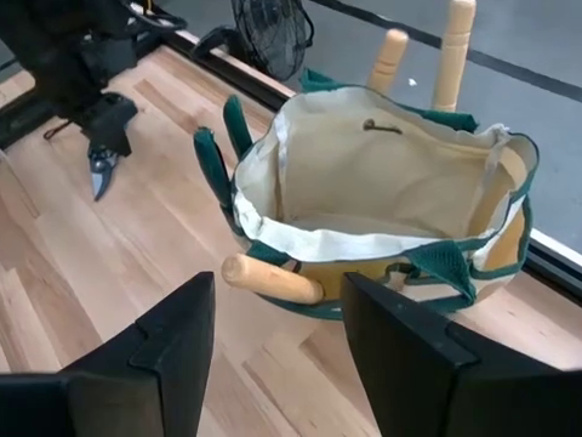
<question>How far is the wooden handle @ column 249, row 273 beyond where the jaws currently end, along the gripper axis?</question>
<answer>7.2 centimeters or so.</answer>
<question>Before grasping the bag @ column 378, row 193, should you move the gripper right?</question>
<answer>Yep</answer>
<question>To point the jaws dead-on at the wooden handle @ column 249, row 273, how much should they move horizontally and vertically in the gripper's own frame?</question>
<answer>Move the gripper 1.0 centimeters left and 3.5 centimeters down.</answer>
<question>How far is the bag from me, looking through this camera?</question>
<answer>I'd say 35.3 centimeters.</answer>
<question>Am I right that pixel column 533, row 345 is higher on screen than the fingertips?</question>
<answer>Nope.</answer>
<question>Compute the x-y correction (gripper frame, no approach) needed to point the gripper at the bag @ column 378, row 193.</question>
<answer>Aligning the claw with the bag @ column 378, row 193 in the gripper's frame takes 10.6 centimeters right and 4.7 centimeters down.</answer>
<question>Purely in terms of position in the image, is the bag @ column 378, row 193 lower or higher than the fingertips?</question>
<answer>The bag @ column 378, row 193 is higher in the image.</answer>
